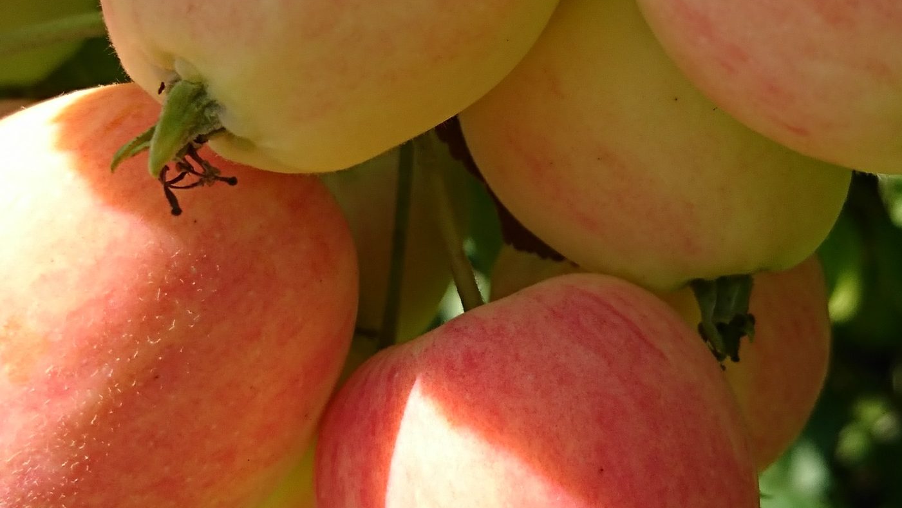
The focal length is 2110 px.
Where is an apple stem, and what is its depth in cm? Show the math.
Position in the image: (396, 245)
Endpoints: (386, 347), (409, 142)
Apparent size = √((409 − 386)² + (347 − 142)²) = 206 px
True size ≈ 3.1 cm
Depth = focal length × true size ÷ apparent size = 2110 × 3.1 ÷ 206 = 31.8 cm
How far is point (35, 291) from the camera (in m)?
0.272
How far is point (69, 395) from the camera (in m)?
0.271
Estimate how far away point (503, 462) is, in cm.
27.1
